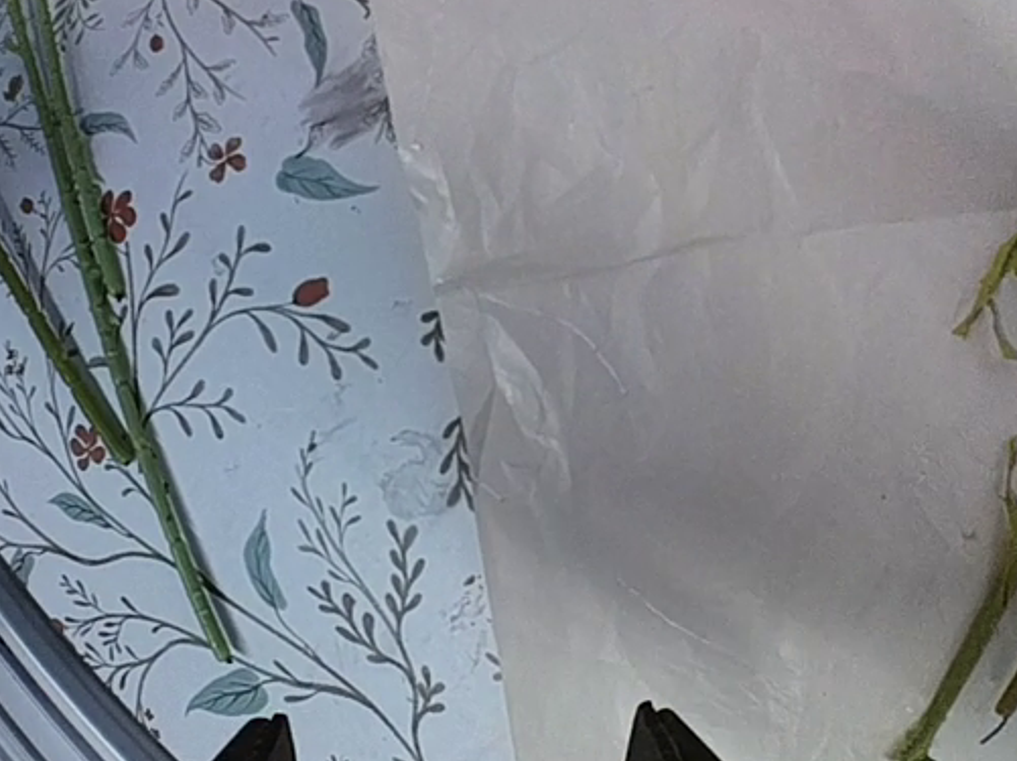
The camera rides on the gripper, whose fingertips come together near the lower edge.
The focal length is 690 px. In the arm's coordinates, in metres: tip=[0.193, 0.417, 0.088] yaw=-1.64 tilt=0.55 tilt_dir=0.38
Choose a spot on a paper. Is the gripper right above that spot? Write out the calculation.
Paper: pixel (727, 155)
Spot straight below the gripper: (535, 621)
Gap right in the picture: about 0.052 m
Gap up in the picture: about 0.110 m
Picture right, in the arm's axes = (cos(yaw), sin(yaw)) = (cos(-1.64), sin(-1.64)) = (-0.069, -0.998)
Picture up, in the arm's axes = (-sin(yaw), cos(yaw)) = (0.998, -0.069)
Move = gap right * picture right + gap up * picture up = 0.052 * (-0.069, -0.998) + 0.110 * (0.998, -0.069) = (0.106, -0.059) m
Goal = tip + move = (0.193, 0.417) + (0.106, -0.059) = (0.299, 0.358) m
Distance to move = sqrt(0.106^2 + (-0.059)^2) = 0.121 m
Lined up (within 0.02 m)? 0.121 >= 0.02, so no
